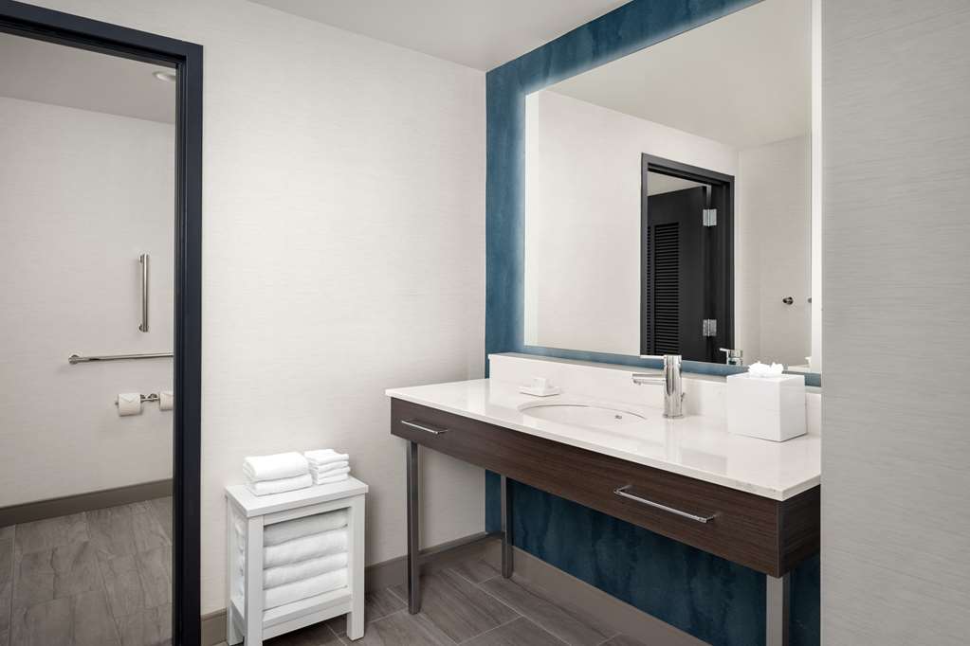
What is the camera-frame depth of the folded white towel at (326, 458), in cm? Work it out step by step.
Edges: (306, 458), (348, 454)
True size across the line of sight ≈ 15.6 cm
Size in the image = √((348 - 306)² + (458 - 454)²) = 42 px
Focal length ≈ 590 px
Depth = focal length × true size / size in the image = 590 × 15.6 / 42 = 219.1 cm
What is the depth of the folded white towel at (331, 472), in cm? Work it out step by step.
Edges: (315, 477), (350, 469)
True size across the line of sight ≈ 13.6 cm
Size in the image = √((350 - 315)² + (477 - 469)²) = 36 px
Depth = focal length × true size / size in the image = 590 × 13.6 / 36 = 222.9 cm
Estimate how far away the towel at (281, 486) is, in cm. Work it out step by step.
Edges: (250, 489), (313, 481)
True size across the line of sight ≈ 22.8 cm
Size in the image = √((313 - 250)² + (489 - 481)²) = 64 px
Depth = focal length × true size / size in the image = 590 × 22.8 / 64 = 210.2 cm
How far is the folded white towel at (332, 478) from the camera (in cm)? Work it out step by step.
Edges: (314, 481), (350, 475)
True size across the line of sight ≈ 13.5 cm
Size in the image = √((350 - 314)² + (481 - 475)²) = 36 px
Depth = focal length × true size / size in the image = 590 × 13.5 / 36 = 221.2 cm
